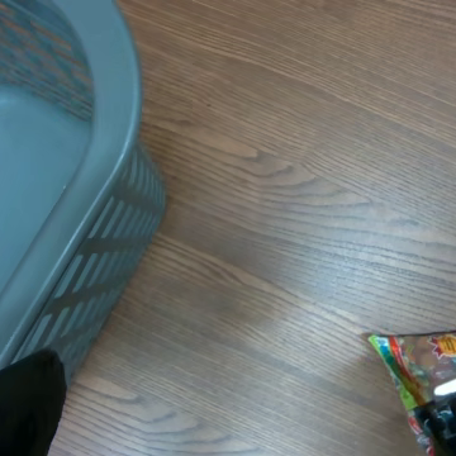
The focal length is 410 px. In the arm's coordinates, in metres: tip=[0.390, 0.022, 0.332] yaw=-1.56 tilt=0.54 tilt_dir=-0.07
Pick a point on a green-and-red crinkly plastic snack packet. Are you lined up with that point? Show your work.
Green-and-red crinkly plastic snack packet: pixel (430, 359)
Going straight down, the gripper lands at: (259, 286)
Error right in the image ~ 0.177 m
Error up in the image ~ -0.073 m
Image right, in the arm's axes = (cos(yaw), sin(yaw)) = (cos(-1.56), sin(-1.56)) = (0.011, -1.000)
Image up, in the arm's axes = (-sin(yaw), cos(yaw)) = (1.000, 0.011)
Move = error right * image right + error up * image up = 0.177 * (0.011, -1.000) + (-0.073) * (1.000, 0.011) = (-0.071, -0.178) m
Target = tip + move = (0.390, 0.022) + (-0.071, -0.178) = (0.319, -0.156) m
Distance to move = sqrt((-0.071)**2 + (-0.178)**2) = 0.192 m
Lined up (within 0.02 m)? 0.192 >= 0.02, so no
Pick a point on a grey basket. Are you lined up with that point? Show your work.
Grey basket: pixel (15, 190)
Going straight down, the gripper lands at: (259, 286)
Error right in the image ~ -0.260 m
Error up in the image ~ 0.098 m
Image right, in the arm's axes = (cos(yaw), sin(yaw)) = (cos(-1.56), sin(-1.56)) = (0.011, -1.000)
Image up, in the arm's axes = (-sin(yaw), cos(yaw)) = (1.000, 0.011)
Move = error right * image right + error up * image up = -0.260 * (0.011, -1.000) + 0.098 * (1.000, 0.011) = (0.095, 0.261) m
Target = tip + move = (0.390, 0.022) + (0.095, 0.261) = (0.485, 0.283) m
Distance to move = sqrt(0.095**2 + 0.261**2) = 0.278 m
Lined up (within 0.02 m)? 0.278 >= 0.02, so no
